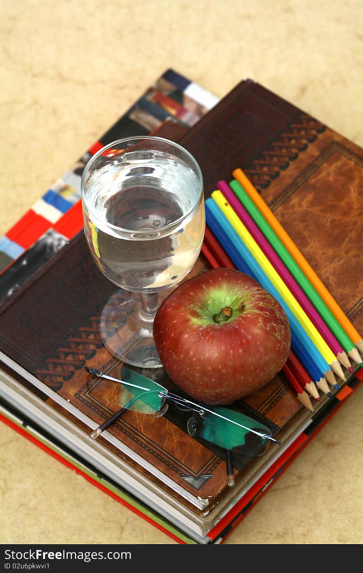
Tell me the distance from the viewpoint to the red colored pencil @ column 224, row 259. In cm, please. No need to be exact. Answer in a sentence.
From the viewpoint of this photo, the red colored pencil @ column 224, row 259 is 72 centimetres away.
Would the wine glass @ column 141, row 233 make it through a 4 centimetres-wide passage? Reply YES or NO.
NO
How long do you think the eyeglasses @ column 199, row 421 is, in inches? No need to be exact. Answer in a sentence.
Tip to tip, the eyeglasses @ column 199, row 421 measures about 5 inches.
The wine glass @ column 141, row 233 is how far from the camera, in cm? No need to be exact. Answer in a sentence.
In camera coordinates, the wine glass @ column 141, row 233 has a depth of 61 centimetres.
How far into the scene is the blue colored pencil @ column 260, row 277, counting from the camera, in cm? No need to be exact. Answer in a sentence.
The depth of the blue colored pencil @ column 260, row 277 is 71 centimetres.
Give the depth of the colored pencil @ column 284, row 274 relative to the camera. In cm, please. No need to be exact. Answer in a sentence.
The estimated depth of the colored pencil @ column 284, row 274 from the camera is 71 centimetres.
